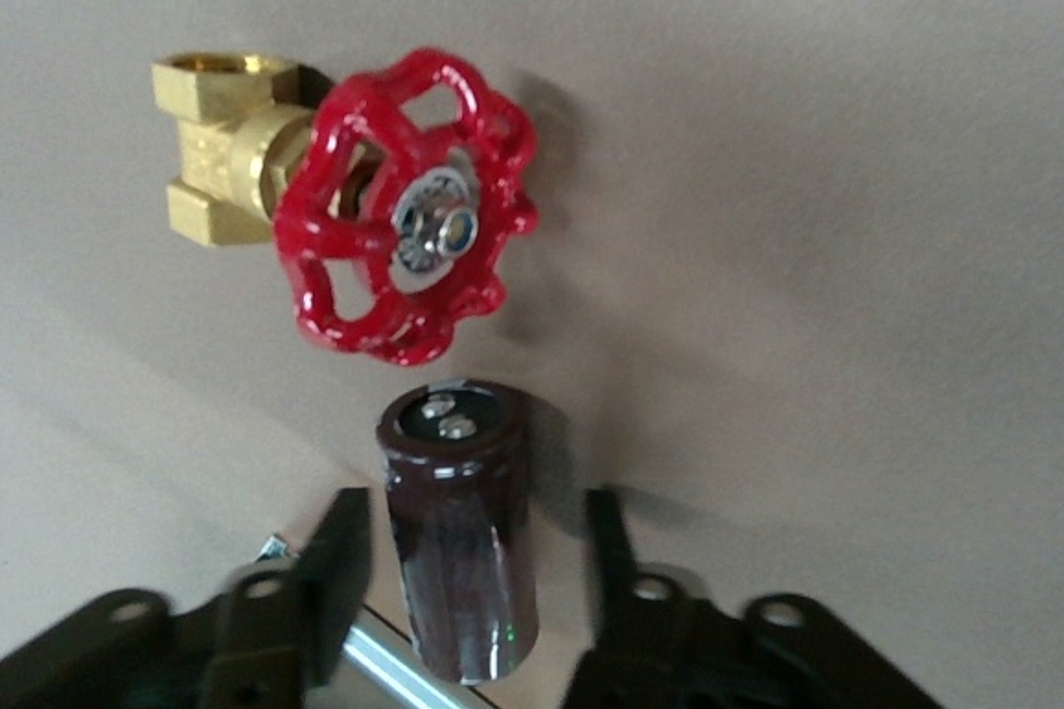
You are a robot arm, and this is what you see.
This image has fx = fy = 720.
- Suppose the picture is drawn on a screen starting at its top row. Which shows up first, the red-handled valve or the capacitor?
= the red-handled valve
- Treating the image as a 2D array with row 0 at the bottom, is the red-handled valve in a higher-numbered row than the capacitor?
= yes
